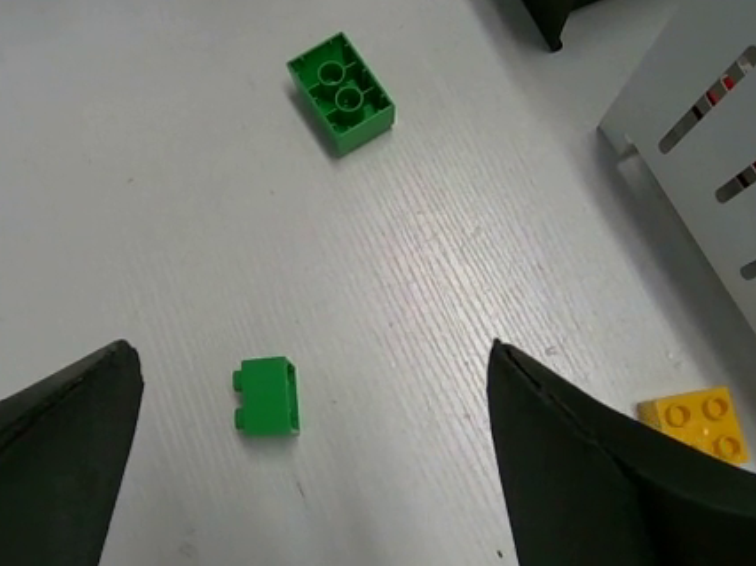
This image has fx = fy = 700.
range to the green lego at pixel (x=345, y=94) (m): 0.332
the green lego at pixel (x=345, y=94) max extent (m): 0.052
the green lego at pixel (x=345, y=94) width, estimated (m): 0.033
